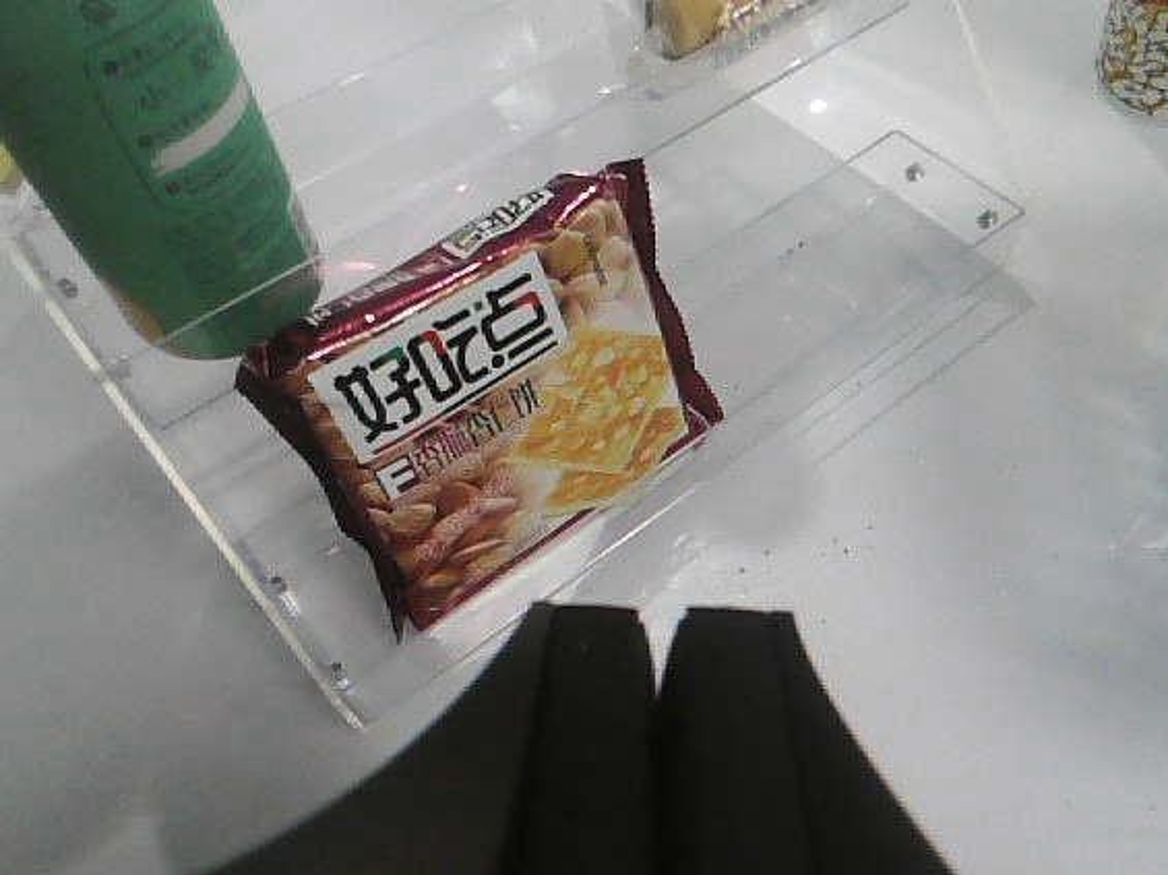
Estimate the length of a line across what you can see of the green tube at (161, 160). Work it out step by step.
Physical size ~ 6.3 cm
Edges: (48, 209), (263, 117)
Size in the image = sqrt((263 - 48)**2 + (209 - 117)**2) = 234 px
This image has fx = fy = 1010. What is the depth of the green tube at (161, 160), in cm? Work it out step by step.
Depth = focal length * physical size / size in the image = 1010 * 6.3 / 234 = 27.2 cm
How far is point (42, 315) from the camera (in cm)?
49.3
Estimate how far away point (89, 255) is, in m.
0.298
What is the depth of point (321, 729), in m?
0.365
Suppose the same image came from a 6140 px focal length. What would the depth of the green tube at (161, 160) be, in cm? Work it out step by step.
Depth = focal length * physical size / size in the image = 6140 * 6.3 / 234 = 165.3 cm
